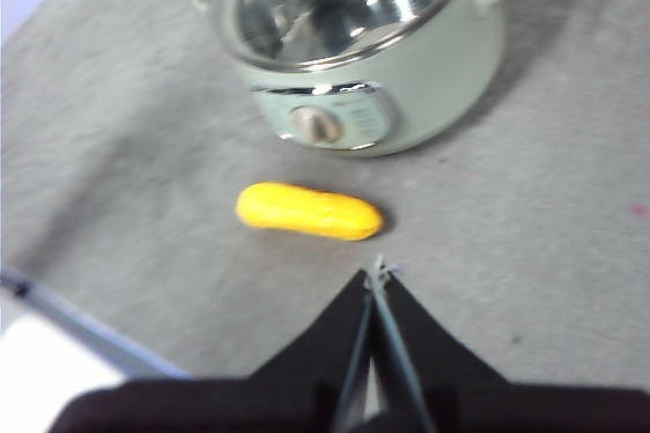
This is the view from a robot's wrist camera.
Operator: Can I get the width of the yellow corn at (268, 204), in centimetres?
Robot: Width-wise, the yellow corn at (268, 204) comes in at 3.5 centimetres.
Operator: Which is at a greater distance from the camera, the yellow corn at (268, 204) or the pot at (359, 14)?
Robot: Of the pair the yellow corn at (268, 204) and the pot at (359, 14), the one farther out is the pot.
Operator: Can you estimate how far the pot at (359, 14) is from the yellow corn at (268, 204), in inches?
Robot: From the yellow corn at (268, 204) to the pot at (359, 14) it is 8.3 inches.
